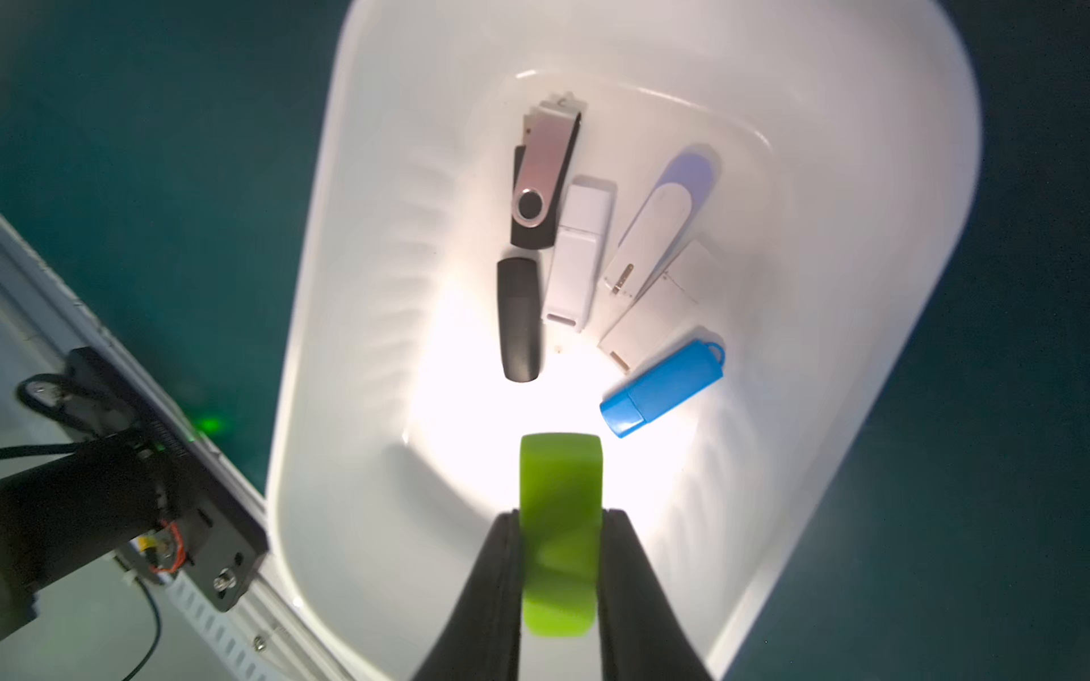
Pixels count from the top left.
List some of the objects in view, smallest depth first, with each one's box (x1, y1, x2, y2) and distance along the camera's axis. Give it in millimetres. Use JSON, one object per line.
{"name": "white usb stick", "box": [601, 152, 715, 304], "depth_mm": 149}
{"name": "blue usb stick", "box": [600, 340, 725, 438], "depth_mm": 153}
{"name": "white usb stick", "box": [598, 241, 723, 373], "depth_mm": 157}
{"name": "white usb stick", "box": [542, 184, 613, 332], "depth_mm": 161}

